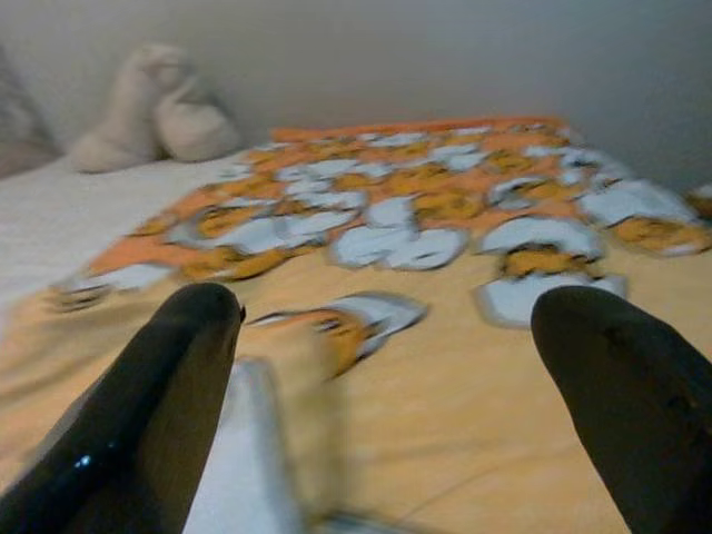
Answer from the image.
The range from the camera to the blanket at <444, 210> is 663mm.
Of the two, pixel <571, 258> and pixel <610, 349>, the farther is pixel <571, 258>.
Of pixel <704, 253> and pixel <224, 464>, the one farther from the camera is pixel <704, 253>.
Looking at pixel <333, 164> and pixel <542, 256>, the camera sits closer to pixel <542, 256>.
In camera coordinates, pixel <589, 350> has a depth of 83mm.
